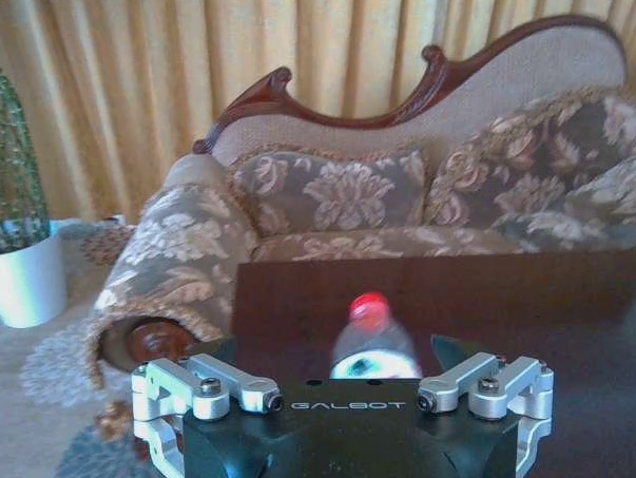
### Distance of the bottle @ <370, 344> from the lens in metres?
0.31

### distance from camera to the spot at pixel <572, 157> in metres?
1.45

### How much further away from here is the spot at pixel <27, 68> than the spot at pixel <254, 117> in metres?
0.30

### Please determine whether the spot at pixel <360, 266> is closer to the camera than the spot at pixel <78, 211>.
yes

